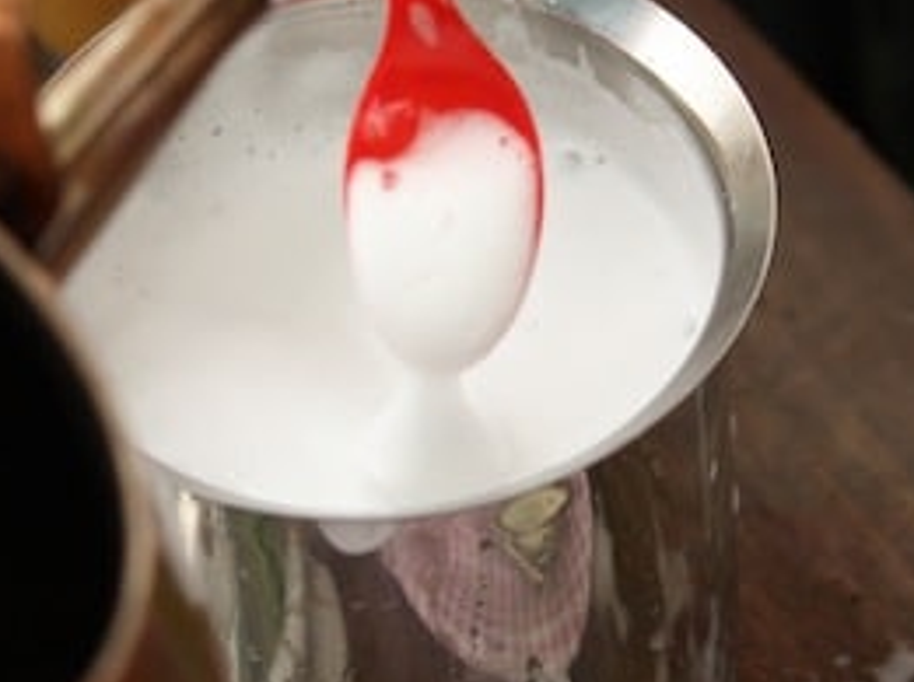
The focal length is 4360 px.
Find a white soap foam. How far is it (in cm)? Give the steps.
Pixel: (302, 337)
Opposite edges: (71, 316), (723, 253)
Span in the image = sqrt((723 - 71)^2 + (316 - 253)^2) = 655 px
True span: about 9.7 cm
Depth = focal length * true span / span in the image = 4360 * 9.7 / 655 = 64.6 cm
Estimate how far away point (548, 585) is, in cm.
58.7
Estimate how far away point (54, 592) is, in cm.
47.5
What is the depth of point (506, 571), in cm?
58.1
